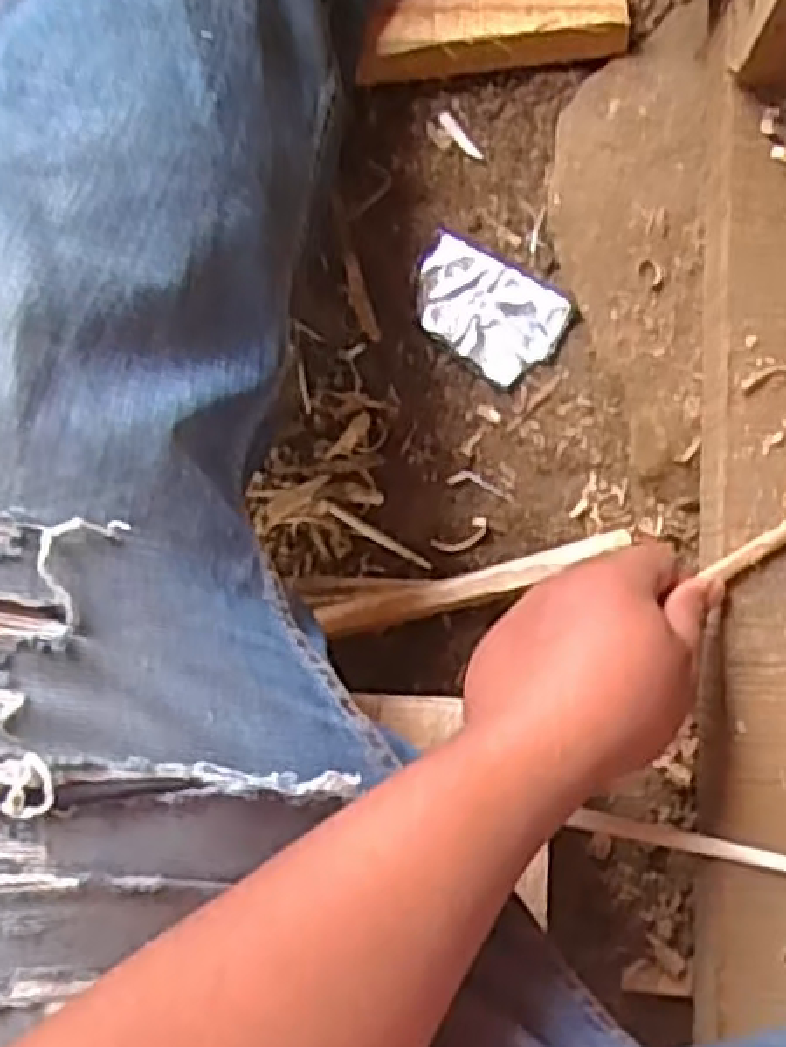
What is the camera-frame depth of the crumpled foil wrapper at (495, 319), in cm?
60.2
